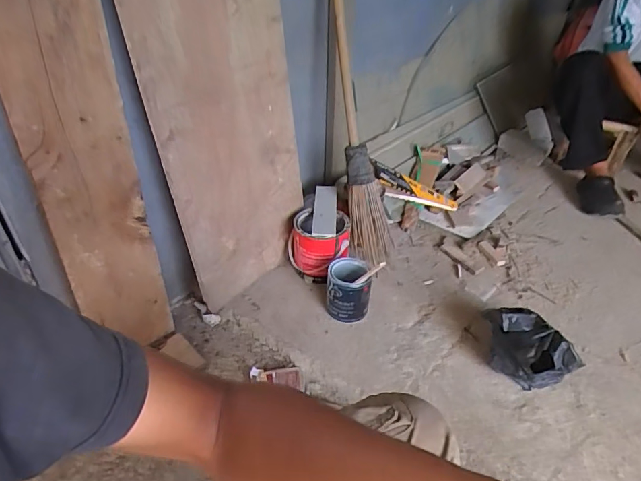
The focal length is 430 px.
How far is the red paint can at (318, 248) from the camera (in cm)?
119.0
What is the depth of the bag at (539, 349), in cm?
92.3
